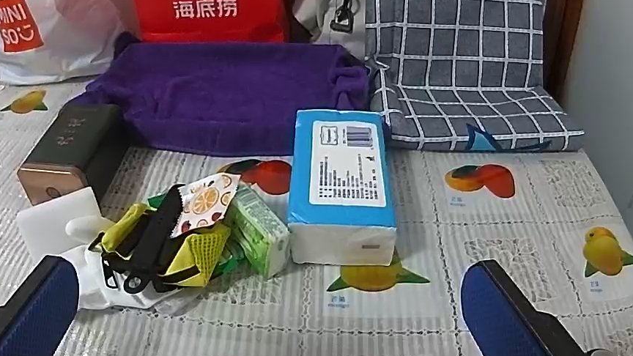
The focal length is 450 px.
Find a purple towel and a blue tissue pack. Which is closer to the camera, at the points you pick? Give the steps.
Purple towel: at (233, 95), depth ~ 60.3 cm
Blue tissue pack: at (339, 183), depth ~ 38.1 cm
Depths: 38.1 < 60.3
Closer: blue tissue pack
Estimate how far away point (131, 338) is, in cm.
32.6
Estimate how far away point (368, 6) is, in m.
0.561
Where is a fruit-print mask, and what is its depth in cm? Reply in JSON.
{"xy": [207, 201], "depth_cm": 37.6}
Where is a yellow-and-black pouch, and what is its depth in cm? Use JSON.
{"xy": [160, 242], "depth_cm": 36.3}
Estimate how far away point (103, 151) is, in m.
0.453
